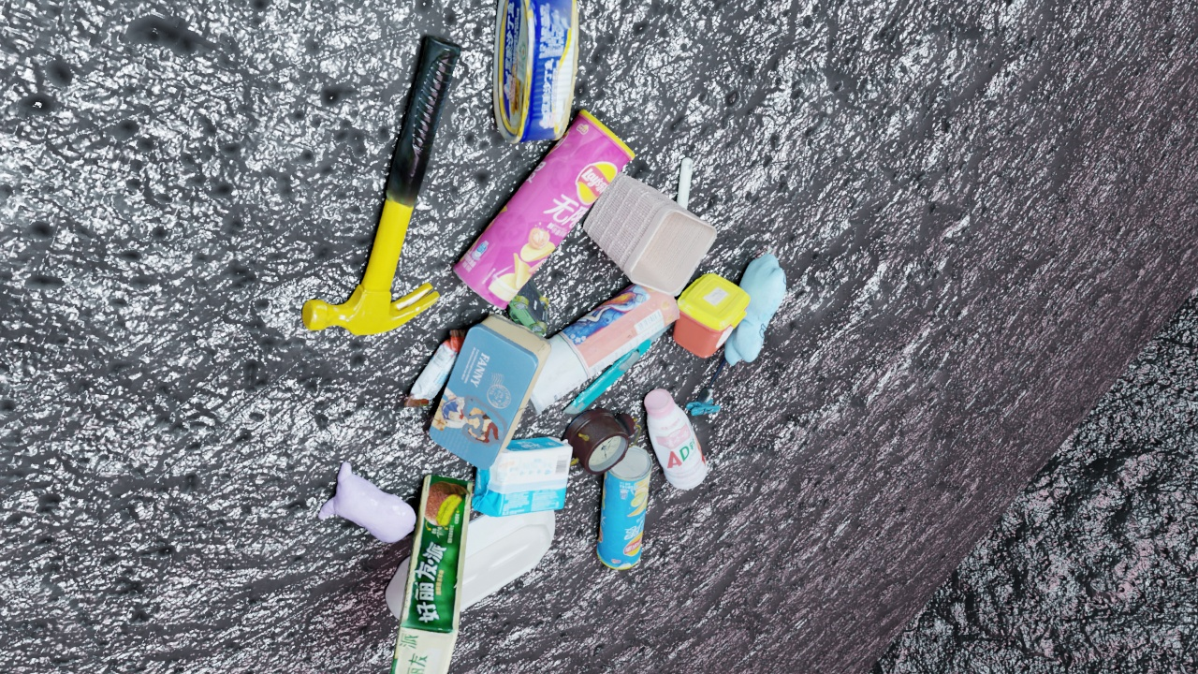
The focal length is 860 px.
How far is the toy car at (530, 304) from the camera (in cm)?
96.4
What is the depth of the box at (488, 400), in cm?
96.4
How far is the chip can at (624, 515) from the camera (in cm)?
130.2
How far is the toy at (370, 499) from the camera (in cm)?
99.7
